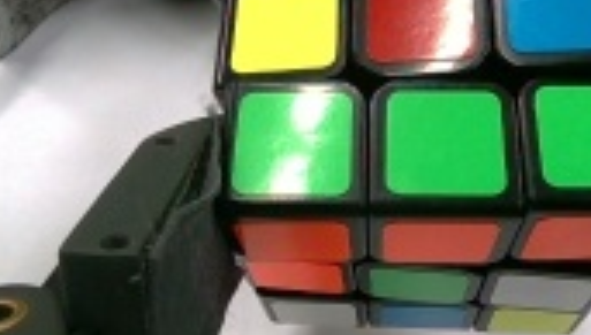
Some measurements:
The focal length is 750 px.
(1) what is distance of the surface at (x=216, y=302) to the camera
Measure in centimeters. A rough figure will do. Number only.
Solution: 9
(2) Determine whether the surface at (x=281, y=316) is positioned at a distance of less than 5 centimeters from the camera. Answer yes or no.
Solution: no
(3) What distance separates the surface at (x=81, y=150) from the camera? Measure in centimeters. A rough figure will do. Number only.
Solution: 20
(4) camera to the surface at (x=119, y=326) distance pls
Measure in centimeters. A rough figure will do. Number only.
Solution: 7
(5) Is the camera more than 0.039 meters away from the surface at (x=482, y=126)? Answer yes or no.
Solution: yes
